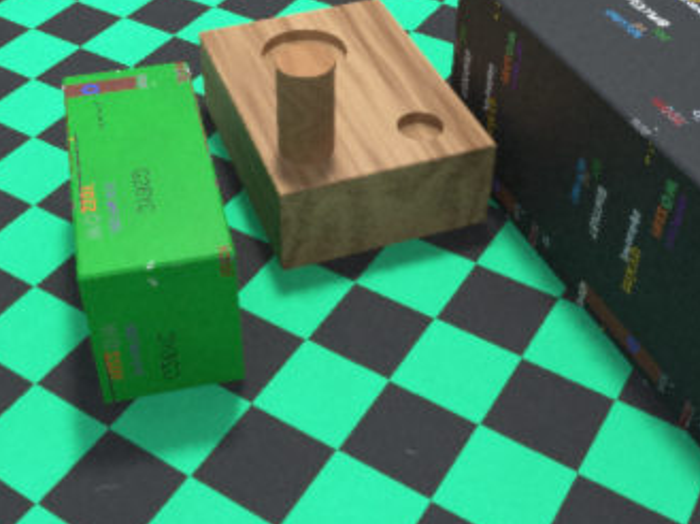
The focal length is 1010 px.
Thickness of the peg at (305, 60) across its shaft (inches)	0.7
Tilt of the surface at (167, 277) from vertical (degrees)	1
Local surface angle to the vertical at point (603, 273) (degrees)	0
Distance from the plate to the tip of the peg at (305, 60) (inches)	1.2
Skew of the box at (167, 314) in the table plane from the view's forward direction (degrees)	16
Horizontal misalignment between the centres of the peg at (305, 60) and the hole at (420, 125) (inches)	1.4
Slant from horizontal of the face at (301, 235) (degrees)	90
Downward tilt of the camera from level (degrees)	44
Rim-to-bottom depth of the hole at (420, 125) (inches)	0.2
